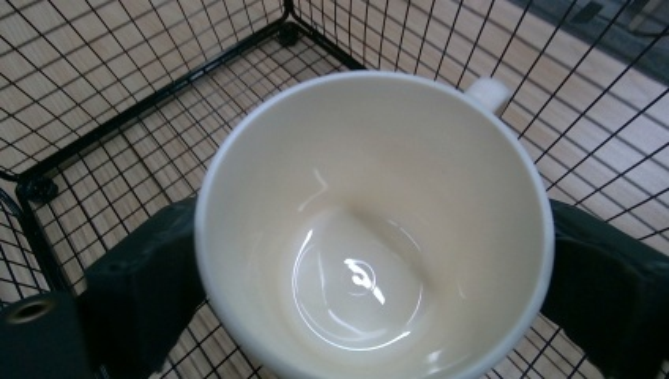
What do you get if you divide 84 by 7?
Dividing 84 by 7 gives 12.

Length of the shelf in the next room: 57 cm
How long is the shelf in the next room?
57 cm

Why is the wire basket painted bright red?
It isn't red; it's black.

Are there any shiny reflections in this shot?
Yes, bright glints inside the cup.

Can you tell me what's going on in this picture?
A white cup, seen from above, sits in a black wire basket between dark gripper parts.

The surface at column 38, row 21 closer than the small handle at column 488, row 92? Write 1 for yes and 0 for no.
0

